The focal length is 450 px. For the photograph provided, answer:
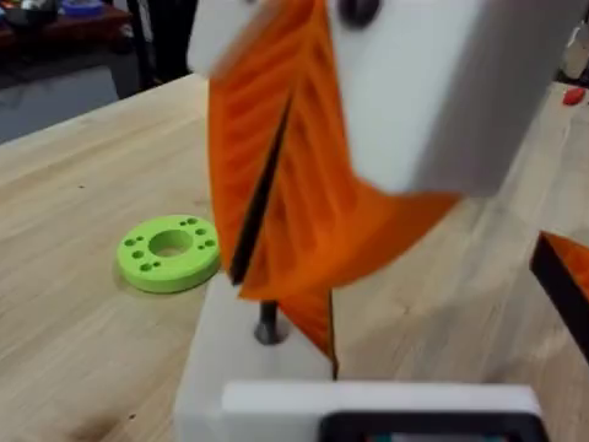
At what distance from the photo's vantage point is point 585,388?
0.313 m

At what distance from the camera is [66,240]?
1.442ft

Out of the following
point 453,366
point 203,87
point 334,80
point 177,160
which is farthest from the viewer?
point 203,87

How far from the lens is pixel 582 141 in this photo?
637 millimetres

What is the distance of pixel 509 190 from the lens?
525 millimetres

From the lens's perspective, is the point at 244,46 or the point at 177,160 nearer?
the point at 244,46

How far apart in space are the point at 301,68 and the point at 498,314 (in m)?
0.330

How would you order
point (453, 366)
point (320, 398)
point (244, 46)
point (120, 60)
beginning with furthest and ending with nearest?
point (120, 60)
point (453, 366)
point (244, 46)
point (320, 398)

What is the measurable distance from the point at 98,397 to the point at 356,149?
0.954 ft

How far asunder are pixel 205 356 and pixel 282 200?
0.144 ft

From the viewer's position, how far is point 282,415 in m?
0.083

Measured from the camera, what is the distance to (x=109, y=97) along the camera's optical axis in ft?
5.127

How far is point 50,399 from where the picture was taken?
0.309 m

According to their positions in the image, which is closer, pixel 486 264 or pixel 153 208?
pixel 486 264

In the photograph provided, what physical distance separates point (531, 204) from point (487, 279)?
157mm

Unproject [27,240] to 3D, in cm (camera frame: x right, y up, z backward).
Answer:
(-24.9, -1.8, -43.9)

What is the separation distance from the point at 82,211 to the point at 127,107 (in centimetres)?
26.1

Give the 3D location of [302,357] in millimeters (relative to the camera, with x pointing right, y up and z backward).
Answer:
(2, -33, -106)

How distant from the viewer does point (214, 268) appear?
1.314ft

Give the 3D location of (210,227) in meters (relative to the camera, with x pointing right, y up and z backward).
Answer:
(-0.078, -0.006, -0.425)

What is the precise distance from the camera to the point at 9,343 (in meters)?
0.345

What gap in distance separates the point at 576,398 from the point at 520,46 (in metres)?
0.319

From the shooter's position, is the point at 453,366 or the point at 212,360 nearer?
the point at 212,360
